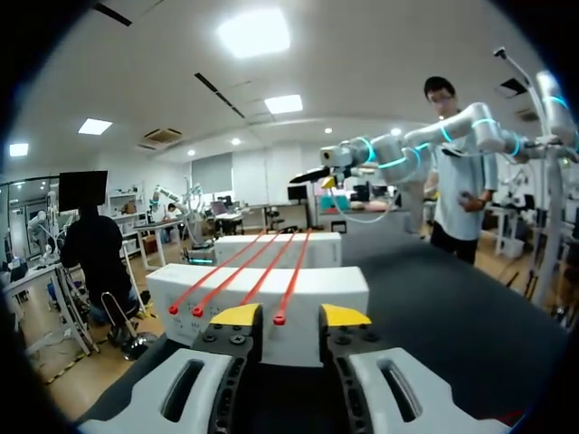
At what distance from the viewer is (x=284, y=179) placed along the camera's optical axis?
5305 millimetres

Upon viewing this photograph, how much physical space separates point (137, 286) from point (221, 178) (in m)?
4.275

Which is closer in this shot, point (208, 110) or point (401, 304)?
point (401, 304)

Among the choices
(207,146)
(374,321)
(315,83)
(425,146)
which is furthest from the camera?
(207,146)

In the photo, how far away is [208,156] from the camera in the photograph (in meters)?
5.471

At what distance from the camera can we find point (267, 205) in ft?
16.182

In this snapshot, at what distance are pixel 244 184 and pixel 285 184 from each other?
48.19 inches

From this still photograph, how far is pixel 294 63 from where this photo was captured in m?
1.764

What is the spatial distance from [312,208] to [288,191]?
78.2cm

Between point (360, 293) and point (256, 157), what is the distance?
18.497 feet

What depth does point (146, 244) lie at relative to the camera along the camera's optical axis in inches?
134.12

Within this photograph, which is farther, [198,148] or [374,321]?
[198,148]

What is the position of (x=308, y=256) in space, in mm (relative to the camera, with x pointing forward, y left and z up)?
(385, -29, -66)

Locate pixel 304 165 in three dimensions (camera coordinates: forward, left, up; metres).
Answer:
(5.141, -0.294, 1.632)

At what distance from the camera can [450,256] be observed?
0.447 meters

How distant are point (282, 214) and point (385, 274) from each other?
4.777 metres

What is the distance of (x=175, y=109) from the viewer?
2293mm

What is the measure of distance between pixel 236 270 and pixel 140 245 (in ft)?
10.986

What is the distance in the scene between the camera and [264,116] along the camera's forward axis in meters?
3.366

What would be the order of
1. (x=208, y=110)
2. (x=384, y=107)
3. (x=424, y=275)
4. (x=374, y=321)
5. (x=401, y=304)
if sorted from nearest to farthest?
(x=374, y=321) < (x=401, y=304) < (x=424, y=275) < (x=208, y=110) < (x=384, y=107)

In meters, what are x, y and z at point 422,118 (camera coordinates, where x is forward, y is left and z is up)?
(3.266, -3.024, 2.481)

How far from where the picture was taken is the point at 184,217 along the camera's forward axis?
2.582m

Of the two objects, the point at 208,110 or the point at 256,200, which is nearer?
the point at 208,110
